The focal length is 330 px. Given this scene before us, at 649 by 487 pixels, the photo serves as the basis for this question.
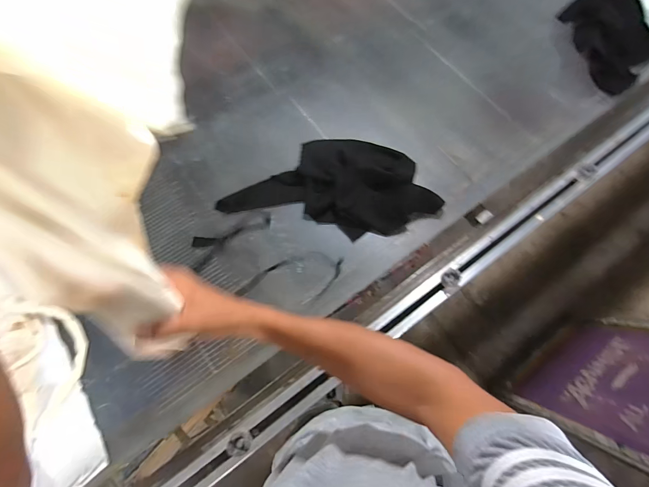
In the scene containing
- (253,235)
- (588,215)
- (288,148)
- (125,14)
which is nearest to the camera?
(125,14)

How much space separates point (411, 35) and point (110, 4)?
0.928m

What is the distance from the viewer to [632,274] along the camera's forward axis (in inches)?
60.05

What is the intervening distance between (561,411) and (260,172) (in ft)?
3.881

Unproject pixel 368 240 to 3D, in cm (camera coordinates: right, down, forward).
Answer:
(10.1, -0.6, 76.0)

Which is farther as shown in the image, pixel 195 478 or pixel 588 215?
pixel 588 215

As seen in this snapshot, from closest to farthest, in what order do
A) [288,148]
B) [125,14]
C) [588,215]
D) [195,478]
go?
1. [125,14]
2. [195,478]
3. [288,148]
4. [588,215]

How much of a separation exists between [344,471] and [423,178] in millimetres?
667

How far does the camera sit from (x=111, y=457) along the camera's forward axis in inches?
24.23

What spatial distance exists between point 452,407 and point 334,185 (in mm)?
556

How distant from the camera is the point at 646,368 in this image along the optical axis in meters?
0.901

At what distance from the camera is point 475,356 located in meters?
1.397

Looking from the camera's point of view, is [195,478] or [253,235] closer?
[195,478]

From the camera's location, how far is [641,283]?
1429 millimetres

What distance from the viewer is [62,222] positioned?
0.266m

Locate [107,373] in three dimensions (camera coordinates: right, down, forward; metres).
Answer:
(-0.414, 0.248, 0.661)

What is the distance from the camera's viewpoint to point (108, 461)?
612mm

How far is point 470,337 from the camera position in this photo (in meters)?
1.415

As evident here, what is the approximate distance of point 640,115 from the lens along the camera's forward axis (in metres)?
0.806

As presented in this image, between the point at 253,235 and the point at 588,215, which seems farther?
the point at 588,215

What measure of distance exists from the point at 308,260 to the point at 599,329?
1.160 m

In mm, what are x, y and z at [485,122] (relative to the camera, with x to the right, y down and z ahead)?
(404, -304, 819)

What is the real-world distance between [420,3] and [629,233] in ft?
4.118
